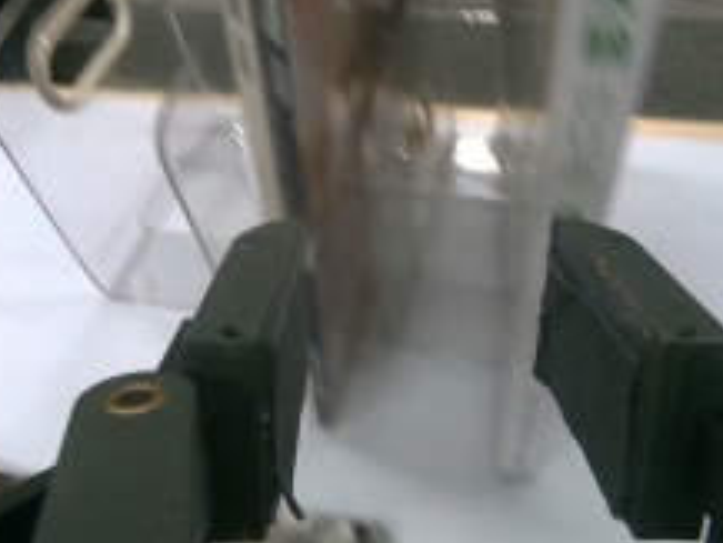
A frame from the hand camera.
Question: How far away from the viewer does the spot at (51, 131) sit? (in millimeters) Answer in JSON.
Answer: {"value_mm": 326}

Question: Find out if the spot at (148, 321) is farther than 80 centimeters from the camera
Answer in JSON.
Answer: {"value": false}

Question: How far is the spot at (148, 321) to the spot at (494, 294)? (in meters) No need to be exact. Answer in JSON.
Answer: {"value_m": 0.17}

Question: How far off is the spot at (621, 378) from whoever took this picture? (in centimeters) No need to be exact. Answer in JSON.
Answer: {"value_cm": 7}

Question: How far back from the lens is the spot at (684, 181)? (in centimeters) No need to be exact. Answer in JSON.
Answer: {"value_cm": 37}

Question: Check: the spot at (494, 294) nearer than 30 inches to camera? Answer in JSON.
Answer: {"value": true}

